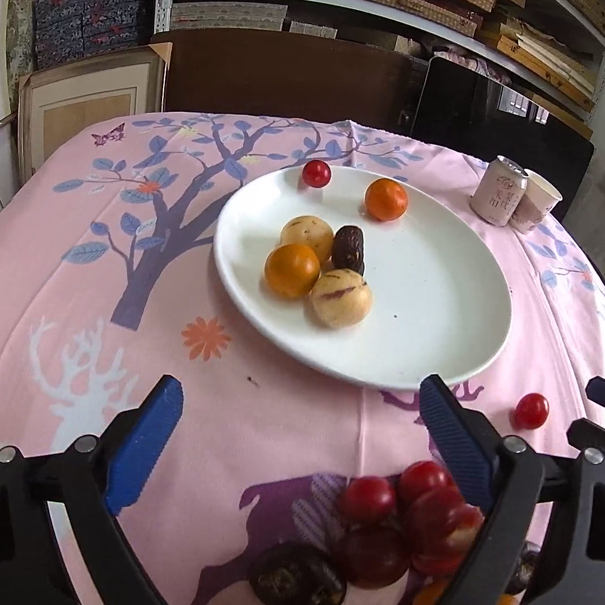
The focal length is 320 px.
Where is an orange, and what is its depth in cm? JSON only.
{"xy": [291, 271], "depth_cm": 20.6}
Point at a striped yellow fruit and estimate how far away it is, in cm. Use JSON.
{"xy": [342, 298], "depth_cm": 19.9}
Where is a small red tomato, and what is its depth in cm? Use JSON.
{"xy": [316, 173], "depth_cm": 29.4}
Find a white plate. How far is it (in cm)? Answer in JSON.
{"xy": [433, 326], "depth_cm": 23.3}
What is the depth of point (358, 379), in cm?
16.1
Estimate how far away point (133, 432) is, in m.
0.07
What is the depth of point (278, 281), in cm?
20.8
